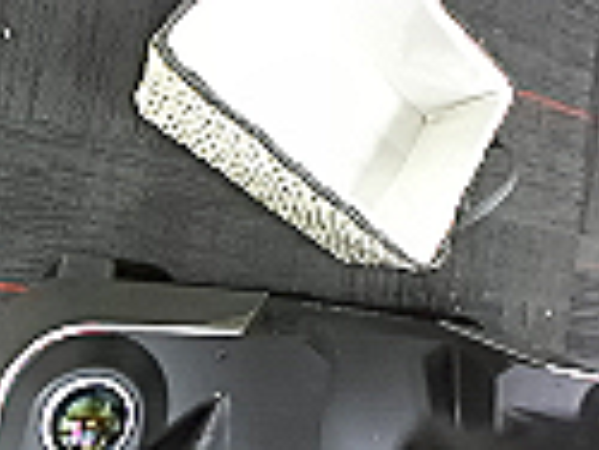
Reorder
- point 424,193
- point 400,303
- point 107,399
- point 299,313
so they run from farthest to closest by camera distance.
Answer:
point 400,303
point 424,193
point 299,313
point 107,399

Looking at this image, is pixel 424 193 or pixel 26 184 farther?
pixel 424 193

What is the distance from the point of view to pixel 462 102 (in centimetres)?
62.6

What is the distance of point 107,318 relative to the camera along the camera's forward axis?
28.7 cm

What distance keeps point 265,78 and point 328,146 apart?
5.10 inches

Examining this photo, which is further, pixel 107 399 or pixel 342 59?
pixel 342 59

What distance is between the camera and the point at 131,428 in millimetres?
266

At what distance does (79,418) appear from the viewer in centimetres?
24.4

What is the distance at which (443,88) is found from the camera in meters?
0.622

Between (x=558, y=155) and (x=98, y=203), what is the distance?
0.857m

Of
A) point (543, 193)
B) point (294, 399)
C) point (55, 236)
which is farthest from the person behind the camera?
point (543, 193)

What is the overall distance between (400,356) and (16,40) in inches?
21.63

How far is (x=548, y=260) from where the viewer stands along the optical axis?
86.9 cm

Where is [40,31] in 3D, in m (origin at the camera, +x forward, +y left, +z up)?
(0.492, 0.301, 0.226)

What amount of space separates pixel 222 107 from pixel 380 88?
0.343 m

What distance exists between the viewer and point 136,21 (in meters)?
0.538

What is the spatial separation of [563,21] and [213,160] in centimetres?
79.3

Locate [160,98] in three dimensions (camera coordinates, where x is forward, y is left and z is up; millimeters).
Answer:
(460, 150, 137)

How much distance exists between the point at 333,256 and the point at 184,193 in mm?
243

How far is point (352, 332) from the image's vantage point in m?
0.422

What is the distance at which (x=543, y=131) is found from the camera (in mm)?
867

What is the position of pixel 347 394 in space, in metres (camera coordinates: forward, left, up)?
(0.397, -0.044, -0.159)

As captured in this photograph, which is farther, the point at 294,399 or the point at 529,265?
the point at 529,265
